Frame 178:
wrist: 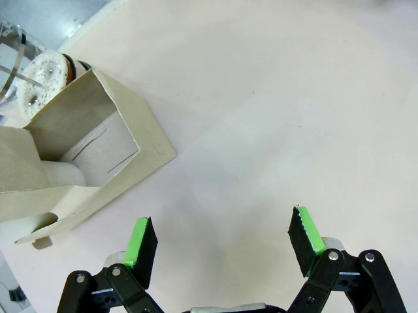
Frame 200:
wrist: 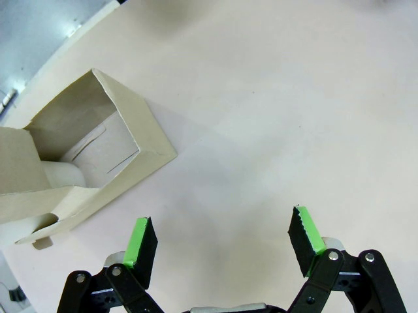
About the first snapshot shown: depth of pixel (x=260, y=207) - 232 mm
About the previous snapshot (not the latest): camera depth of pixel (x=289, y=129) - 233 mm
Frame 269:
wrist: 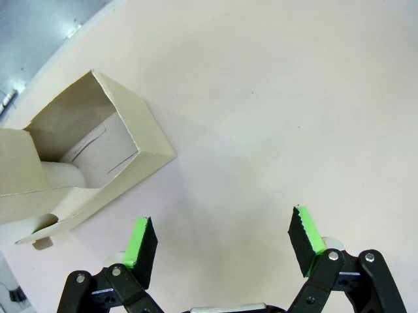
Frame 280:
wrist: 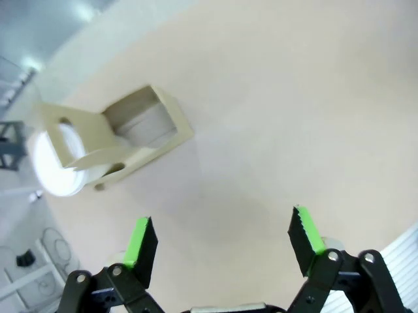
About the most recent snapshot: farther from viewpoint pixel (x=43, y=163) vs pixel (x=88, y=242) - Pixel (x=88, y=242)
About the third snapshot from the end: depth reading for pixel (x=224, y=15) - 249 mm
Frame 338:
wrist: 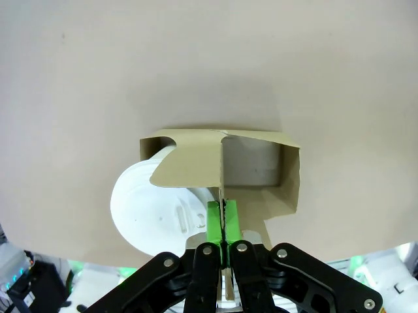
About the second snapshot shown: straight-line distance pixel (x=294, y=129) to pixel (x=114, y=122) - 199 mm
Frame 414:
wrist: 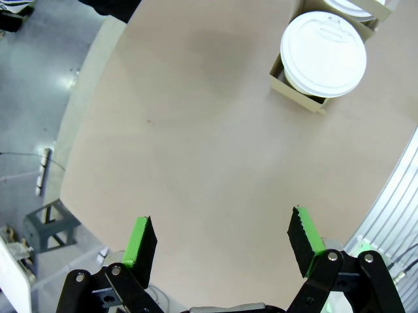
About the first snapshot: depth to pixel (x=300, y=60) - 234 mm
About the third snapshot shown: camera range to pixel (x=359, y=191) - 219 mm
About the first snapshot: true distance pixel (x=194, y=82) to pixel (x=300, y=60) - 122 mm
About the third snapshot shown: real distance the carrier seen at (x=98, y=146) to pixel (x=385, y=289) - 289 mm
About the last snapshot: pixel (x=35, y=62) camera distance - 1776 mm
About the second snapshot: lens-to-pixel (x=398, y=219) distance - 209 mm
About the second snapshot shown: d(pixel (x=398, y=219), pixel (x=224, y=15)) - 320 mm
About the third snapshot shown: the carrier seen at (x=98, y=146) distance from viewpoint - 260 mm
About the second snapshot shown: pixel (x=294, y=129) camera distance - 232 mm
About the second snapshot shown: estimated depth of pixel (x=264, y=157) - 235 mm
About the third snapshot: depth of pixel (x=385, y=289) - 69 mm
